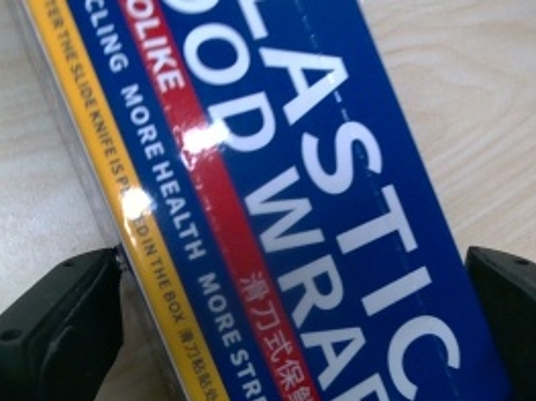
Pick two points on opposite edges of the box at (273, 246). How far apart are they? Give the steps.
Actual size ≈ 5.2 cm
Opposite edges: (145, 297), (431, 185)
Size in the image = √((431 − 145)² + (297 − 185)²) = 307 px
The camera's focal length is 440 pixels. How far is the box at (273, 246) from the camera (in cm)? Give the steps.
Distance from the camera = focal length × actual size / size in the image = 440 × 5.2 / 307 = 7.5 cm
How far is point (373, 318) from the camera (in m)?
0.071
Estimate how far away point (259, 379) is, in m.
0.066
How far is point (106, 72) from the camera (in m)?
0.065
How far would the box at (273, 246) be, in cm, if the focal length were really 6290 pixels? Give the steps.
Distance from the camera = focal length × actual size / size in the image = 6290 × 5.2 / 307 = 106.5 cm
